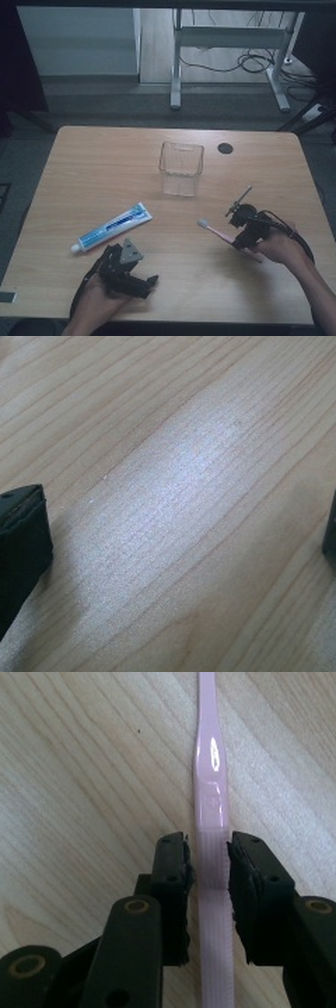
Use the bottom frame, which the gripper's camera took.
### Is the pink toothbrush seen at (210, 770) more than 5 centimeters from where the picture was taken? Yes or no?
Yes.

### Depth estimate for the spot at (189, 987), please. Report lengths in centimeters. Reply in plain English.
The depth of the spot at (189, 987) is 12.6 centimeters.

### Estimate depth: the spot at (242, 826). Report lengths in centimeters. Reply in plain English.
The depth of the spot at (242, 826) is 11.8 centimeters.

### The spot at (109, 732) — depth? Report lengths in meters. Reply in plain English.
From where the picture was taken, the spot at (109, 732) is about 0.119 meters away.

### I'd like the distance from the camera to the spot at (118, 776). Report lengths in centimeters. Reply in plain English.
Measured from the camera, the spot at (118, 776) is 12.0 centimeters away.

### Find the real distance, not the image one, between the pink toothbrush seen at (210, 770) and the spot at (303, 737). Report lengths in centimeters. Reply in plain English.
The distance from the pink toothbrush seen at (210, 770) to the spot at (303, 737) is 3.7 centimeters.

